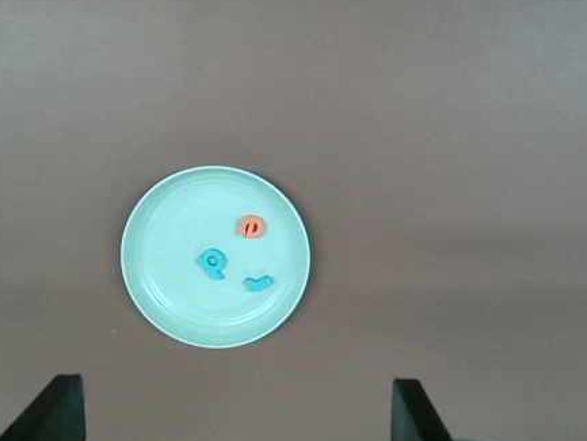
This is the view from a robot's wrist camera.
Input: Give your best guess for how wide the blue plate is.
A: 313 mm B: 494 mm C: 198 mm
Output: C: 198 mm
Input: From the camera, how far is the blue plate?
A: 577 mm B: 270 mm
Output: A: 577 mm
